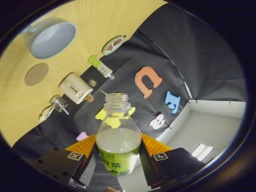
Of the two, the open bottle at [118, 136] and the surface at [138, 41], which one is farther back?
(1) the surface at [138, 41] (2) the open bottle at [118, 136]
-> (1)
Of the two, the surface at [155, 148] and the surface at [139, 107], which one is farther back?
(1) the surface at [139, 107] (2) the surface at [155, 148]
-> (1)
Of the two, the surface at [148, 98] and the surface at [122, 52], which one is farther back?
(1) the surface at [122, 52] (2) the surface at [148, 98]
-> (2)
Of the two, the surface at [159, 77] and the surface at [108, 138], which one is farther back?
(1) the surface at [108, 138] (2) the surface at [159, 77]
-> (2)
